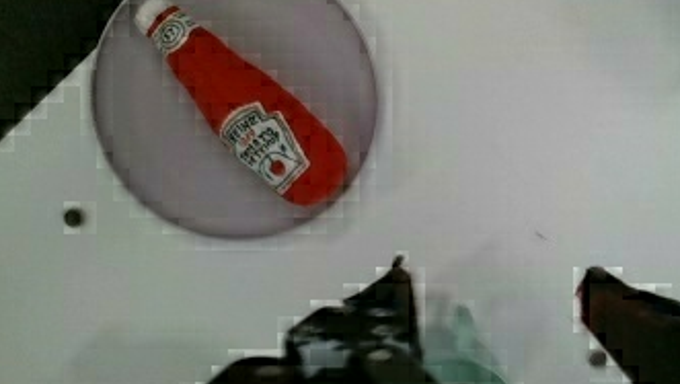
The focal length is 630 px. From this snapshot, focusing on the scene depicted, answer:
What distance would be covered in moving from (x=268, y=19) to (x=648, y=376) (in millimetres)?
468

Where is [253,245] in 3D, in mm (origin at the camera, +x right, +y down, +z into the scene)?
(-76, 47, 570)

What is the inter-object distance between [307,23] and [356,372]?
479 millimetres

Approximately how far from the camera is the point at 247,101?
19.87 inches

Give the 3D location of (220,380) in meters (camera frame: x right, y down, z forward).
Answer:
(-0.019, 0.030, 0.102)

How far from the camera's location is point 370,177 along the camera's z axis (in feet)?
1.874

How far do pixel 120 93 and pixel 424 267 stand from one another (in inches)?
11.89

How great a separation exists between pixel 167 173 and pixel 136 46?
109 millimetres

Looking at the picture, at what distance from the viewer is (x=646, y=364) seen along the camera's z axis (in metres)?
0.140

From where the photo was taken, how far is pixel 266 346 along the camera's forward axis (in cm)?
57.2

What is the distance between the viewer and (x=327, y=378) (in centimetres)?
11.1

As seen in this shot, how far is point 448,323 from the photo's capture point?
570 millimetres

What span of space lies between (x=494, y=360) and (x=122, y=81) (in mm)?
405

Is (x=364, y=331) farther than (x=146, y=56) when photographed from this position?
No

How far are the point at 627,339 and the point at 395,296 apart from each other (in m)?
0.058

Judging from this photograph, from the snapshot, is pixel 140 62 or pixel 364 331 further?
pixel 140 62

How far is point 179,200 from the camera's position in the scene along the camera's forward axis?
0.552 metres

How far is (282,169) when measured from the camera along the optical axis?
0.506 metres

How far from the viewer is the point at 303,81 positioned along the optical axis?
54.5cm

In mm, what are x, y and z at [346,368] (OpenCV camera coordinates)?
(1, 29, 106)
